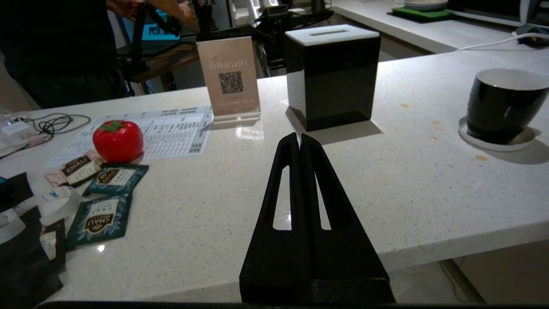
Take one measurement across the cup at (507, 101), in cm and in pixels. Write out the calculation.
Real span ≈ 12.1 cm
Opposite edges: (500, 144), (513, 69)
Span in the image = √((513 − 500)² + (144 − 69)²) = 76 px
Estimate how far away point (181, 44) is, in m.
1.499
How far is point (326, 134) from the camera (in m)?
0.522
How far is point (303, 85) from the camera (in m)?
0.485
